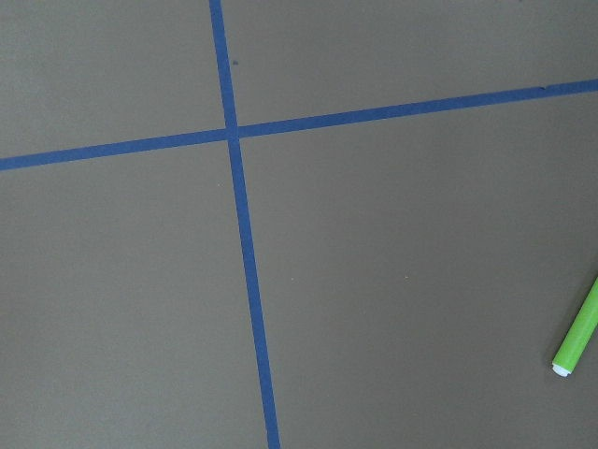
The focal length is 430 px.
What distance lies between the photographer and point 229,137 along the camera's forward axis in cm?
37.1

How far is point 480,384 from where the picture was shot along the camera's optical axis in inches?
14.66

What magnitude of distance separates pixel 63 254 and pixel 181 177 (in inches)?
4.81

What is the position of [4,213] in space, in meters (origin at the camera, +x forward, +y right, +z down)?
(0.373, -0.254, -0.011)

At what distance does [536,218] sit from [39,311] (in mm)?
435

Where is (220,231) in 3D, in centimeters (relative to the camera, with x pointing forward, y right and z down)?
(37.2, -6.7, 0.4)

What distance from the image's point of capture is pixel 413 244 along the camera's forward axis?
0.372 m

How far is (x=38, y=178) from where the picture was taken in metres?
0.372

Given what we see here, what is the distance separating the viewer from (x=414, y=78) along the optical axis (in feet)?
1.217

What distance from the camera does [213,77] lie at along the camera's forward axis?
37.1 centimetres

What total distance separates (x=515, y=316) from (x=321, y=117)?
0.238 m

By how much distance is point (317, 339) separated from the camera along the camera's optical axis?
14.66 inches

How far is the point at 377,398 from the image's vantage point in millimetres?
373

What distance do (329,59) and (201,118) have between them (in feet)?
0.395

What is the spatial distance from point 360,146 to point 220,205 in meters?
0.130

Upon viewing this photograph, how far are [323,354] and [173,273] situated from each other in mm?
146

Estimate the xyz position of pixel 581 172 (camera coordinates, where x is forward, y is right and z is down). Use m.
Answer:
(0.371, 0.242, -0.046)

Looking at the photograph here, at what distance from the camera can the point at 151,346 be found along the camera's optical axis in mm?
373
